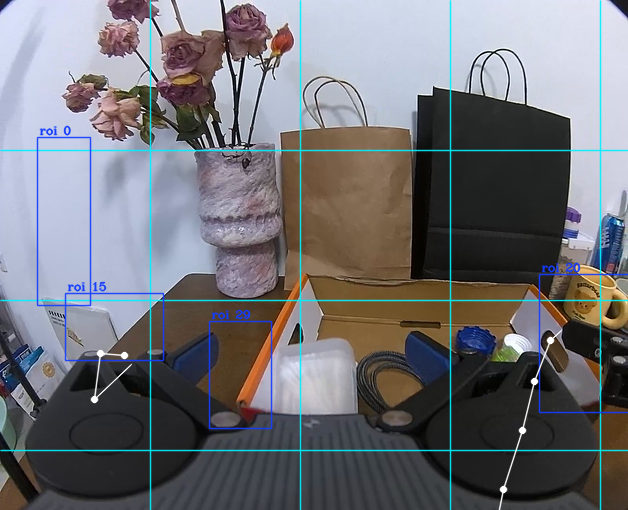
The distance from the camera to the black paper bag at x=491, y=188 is 35 centimetres.
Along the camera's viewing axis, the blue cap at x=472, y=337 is 31 centimetres out.
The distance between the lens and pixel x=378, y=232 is 43 centimetres.
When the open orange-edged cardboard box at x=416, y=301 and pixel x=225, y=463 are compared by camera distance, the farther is the open orange-edged cardboard box at x=416, y=301.
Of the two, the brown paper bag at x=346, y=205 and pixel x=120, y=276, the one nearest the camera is the brown paper bag at x=346, y=205.
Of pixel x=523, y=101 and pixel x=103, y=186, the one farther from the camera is pixel x=103, y=186.
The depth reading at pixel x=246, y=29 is 24 centimetres.
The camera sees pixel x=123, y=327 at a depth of 70 centimetres.
